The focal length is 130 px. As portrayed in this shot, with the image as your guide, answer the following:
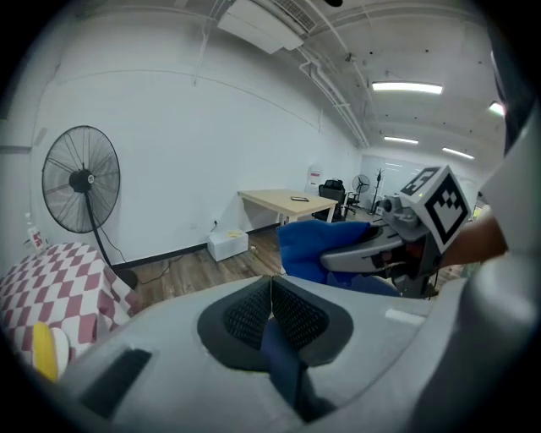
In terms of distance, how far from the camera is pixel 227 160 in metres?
1.534

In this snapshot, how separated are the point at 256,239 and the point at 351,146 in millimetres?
5323

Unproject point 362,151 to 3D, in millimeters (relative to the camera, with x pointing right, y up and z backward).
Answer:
(4408, 2901, -5028)

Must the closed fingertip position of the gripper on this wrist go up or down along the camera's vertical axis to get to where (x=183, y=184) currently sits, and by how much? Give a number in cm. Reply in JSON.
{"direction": "up", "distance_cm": 36.1}

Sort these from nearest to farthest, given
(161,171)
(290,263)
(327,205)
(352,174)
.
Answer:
1. (290,263)
2. (161,171)
3. (327,205)
4. (352,174)

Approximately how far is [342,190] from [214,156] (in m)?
2.269

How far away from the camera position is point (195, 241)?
1541mm

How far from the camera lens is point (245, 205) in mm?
1938

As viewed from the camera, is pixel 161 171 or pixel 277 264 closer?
pixel 161 171

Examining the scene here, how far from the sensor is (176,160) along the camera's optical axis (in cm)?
113.0

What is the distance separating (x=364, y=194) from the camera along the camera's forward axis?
5075mm

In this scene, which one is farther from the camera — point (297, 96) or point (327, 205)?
point (297, 96)

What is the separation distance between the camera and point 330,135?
3.094 metres

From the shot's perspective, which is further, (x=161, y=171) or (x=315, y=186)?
(x=315, y=186)

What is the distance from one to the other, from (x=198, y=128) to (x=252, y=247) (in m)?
1.645

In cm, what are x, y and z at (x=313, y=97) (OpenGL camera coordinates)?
(95.0, 255.9, -220.0)

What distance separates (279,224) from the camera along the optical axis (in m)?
2.630

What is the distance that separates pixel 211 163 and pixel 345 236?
5.335ft

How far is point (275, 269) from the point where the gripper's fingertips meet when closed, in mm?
1452

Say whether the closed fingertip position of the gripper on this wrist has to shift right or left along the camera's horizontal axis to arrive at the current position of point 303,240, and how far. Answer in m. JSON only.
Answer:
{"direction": "right", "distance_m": 0.036}

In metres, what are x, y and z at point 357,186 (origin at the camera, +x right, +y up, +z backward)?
(3.845, 1.122, -4.922)

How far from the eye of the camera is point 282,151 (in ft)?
6.937

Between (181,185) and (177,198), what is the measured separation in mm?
151

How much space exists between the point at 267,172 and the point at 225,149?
2.570 feet

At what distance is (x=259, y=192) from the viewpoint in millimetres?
1815

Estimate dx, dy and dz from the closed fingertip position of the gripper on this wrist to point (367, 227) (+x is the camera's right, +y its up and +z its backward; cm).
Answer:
(11.6, 3.3, -3.1)

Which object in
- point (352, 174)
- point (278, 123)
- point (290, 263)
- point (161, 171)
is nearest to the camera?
point (290, 263)
